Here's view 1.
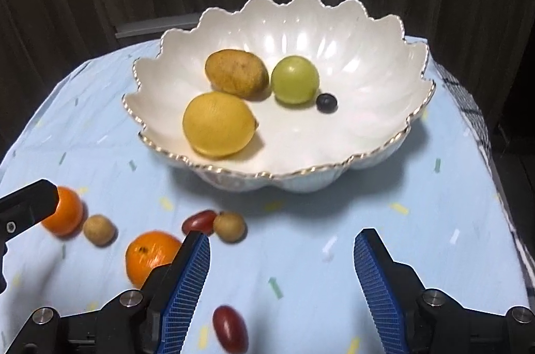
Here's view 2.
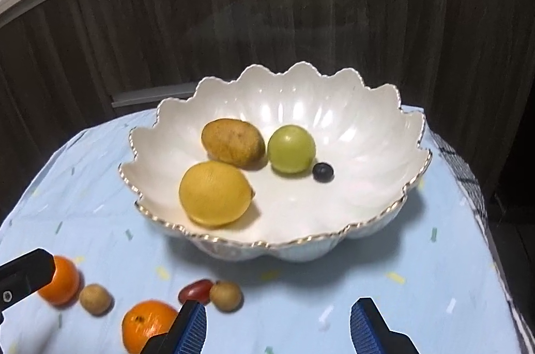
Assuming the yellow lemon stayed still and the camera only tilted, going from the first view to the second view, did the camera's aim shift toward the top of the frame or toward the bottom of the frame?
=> Toward the top of the frame.
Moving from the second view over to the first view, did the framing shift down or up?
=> Down.
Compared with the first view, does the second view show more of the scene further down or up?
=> Up.
